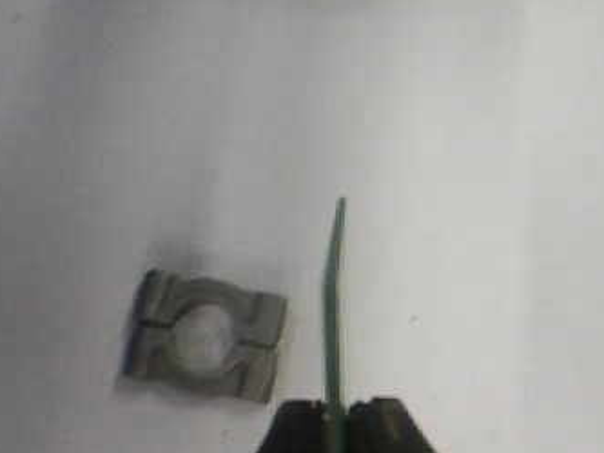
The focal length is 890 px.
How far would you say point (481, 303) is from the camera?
12.82 inches

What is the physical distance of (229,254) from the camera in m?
0.333

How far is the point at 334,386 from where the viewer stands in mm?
319

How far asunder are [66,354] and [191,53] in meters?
0.127

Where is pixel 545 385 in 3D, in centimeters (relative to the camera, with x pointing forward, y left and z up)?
(31.6, -8.8, -5.7)

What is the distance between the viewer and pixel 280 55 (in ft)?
1.172

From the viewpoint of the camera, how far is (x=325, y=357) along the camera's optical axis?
1.046 ft

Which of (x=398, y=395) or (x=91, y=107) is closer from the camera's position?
(x=398, y=395)

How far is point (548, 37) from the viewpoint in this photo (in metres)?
0.357

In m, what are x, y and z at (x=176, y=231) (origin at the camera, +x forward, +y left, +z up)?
(0.337, 0.047, -0.002)

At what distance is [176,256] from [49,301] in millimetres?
49

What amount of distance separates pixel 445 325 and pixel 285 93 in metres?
0.110

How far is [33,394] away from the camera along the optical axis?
12.58 inches

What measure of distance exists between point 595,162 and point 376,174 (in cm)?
8.5

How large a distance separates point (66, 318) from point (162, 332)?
3.9 cm

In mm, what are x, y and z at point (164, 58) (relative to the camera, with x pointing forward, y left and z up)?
(358, 54, 66)

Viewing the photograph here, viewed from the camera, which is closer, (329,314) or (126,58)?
(329,314)

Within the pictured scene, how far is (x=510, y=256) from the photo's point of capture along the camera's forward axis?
1.085 ft

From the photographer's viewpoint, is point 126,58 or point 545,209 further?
point 126,58

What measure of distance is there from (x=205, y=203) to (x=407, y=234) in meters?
0.077

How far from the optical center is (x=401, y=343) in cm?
32.2
